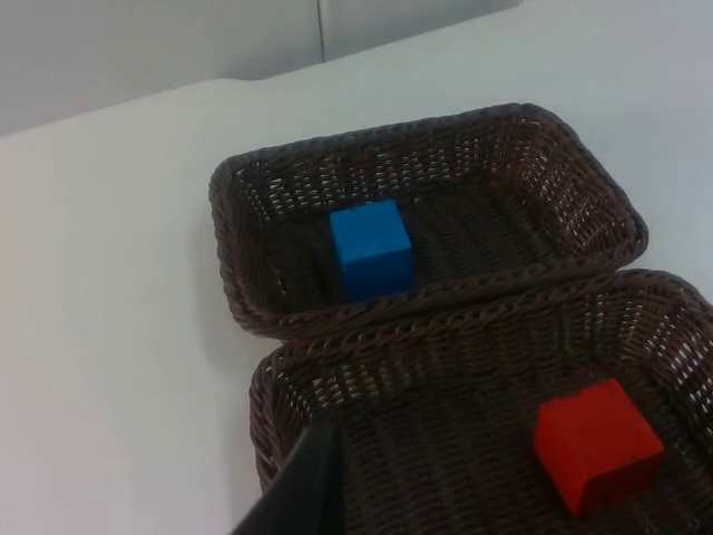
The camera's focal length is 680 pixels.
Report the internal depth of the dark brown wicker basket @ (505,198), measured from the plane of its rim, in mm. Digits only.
55
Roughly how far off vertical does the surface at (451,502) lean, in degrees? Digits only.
89
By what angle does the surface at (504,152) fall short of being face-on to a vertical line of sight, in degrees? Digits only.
67
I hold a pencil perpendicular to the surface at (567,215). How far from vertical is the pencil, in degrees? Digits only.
64
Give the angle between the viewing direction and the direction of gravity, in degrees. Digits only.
44
